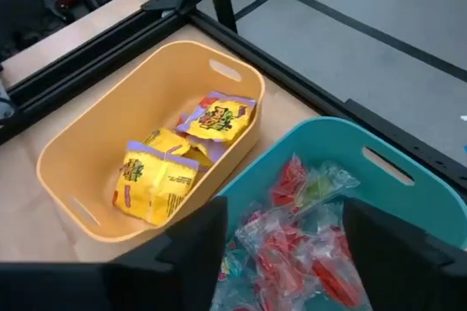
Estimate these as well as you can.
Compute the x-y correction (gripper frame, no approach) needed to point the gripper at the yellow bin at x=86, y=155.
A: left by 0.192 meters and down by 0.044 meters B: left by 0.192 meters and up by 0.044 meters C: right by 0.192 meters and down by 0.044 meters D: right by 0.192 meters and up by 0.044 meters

A

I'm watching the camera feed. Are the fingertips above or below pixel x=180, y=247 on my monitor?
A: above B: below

A

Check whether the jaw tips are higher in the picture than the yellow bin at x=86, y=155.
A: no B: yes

A

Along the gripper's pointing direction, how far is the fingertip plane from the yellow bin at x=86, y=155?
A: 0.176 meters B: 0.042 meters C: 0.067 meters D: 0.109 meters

A

